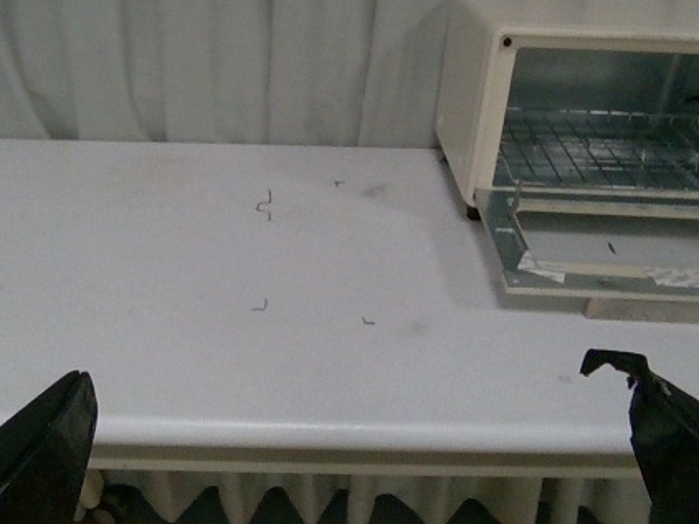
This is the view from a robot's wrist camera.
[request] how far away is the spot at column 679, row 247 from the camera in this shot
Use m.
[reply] 0.61 m
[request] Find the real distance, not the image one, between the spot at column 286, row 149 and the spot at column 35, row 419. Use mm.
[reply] 764 mm
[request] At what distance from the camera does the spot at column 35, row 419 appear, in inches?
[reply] 3 in
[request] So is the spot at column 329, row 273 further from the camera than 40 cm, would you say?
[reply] Yep
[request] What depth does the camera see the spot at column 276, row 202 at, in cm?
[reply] 71 cm
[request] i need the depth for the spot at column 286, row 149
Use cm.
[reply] 83 cm
